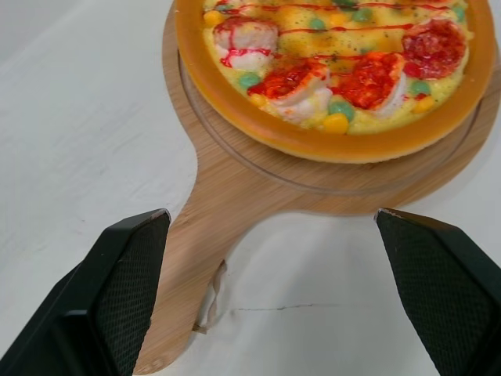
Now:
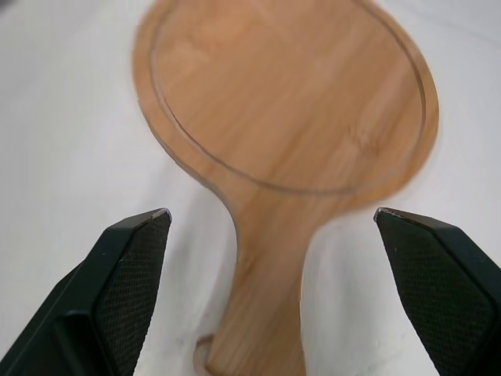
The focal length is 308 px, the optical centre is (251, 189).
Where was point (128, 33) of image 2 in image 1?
out of view
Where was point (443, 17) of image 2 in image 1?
out of view
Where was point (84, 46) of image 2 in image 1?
out of view
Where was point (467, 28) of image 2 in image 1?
out of view
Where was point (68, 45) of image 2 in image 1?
out of view
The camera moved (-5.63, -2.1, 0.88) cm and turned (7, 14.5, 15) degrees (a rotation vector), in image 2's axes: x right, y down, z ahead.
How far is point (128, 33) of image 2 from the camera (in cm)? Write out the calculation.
Same point in image 1: out of view, so can't triangulate
Estimated depth ≈ 18.6 cm
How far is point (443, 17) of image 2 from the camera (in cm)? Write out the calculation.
Same point in image 1: out of view, so can't triangulate
Estimated depth ≈ 25.2 cm
